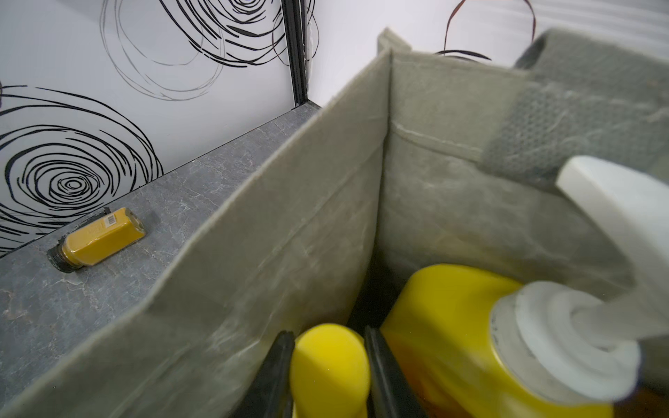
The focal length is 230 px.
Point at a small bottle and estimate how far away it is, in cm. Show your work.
Position in the image: (329, 365)
Opposite edges: (290, 370), (369, 370)
Size in the image = 369 − 290 = 79 px
Actual size ≈ 2.5 cm
Distance = focal length × actual size / size in the image = 230 × 2.5 / 79 = 7.3 cm
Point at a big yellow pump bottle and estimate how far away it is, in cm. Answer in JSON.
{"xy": [452, 344], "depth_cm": 10.7}
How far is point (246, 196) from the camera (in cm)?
6.7
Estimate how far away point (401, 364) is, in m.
0.126
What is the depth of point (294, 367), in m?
0.073
